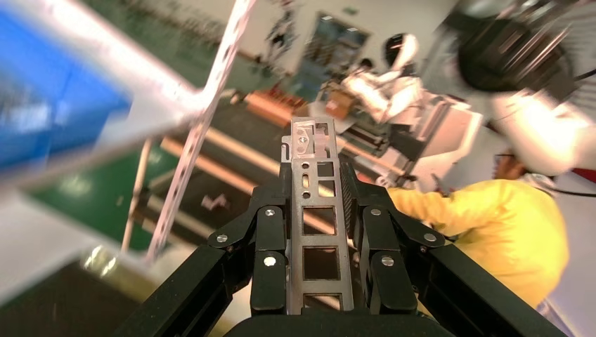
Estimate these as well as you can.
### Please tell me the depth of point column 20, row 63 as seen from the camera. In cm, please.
Somewhere near 32.0 centimetres.

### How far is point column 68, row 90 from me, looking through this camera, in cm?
32.1 centimetres.

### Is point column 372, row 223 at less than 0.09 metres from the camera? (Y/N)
N

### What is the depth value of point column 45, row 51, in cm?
That's 32.0 centimetres.

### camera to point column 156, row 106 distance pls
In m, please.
I'd estimate 0.431 metres.

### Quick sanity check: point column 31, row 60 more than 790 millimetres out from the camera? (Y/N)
N

